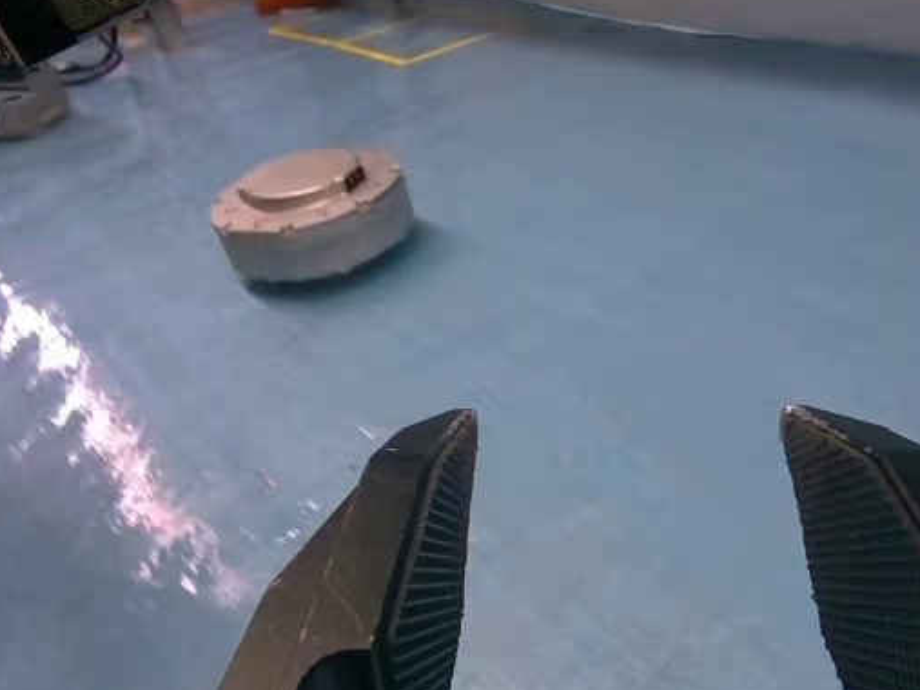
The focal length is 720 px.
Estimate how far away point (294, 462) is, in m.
0.285
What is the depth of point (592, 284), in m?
0.369
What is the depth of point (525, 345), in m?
0.331
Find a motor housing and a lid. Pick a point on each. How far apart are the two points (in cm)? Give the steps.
Motor housing: at (311, 218), depth ≈ 36.8 cm
Lid: at (302, 180), depth ≈ 38.4 cm
Offset in the image plane ≈ 2.6 cm
Depth offset = 38.4 - 36.8 = 1.6 cm
Distance = sqrt(offset in the image plane^2 + depth offset^2) = sqrt(2.6^2 + 1.6^2) = 3.1 cm
